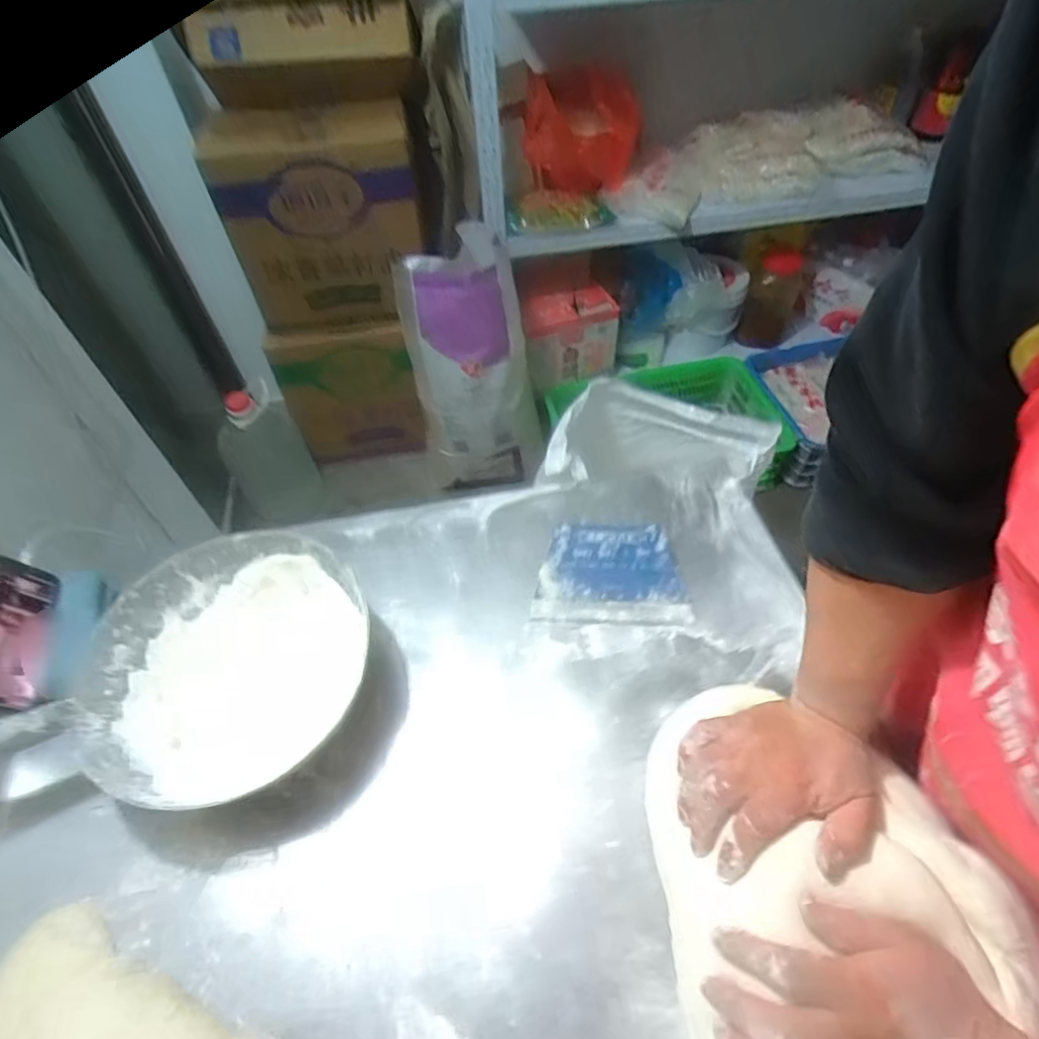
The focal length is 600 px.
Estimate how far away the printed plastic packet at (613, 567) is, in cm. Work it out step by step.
Opposite edges: (531, 610), (692, 612)
True size ≈ 17.7 cm
Apparent size = sqrt((692 - 531)^2 + (612 - 610)^2) = 161 px
Distance from the camera = focal length * true size / apparent size = 600 * 17.7 / 161 = 66.0 cm
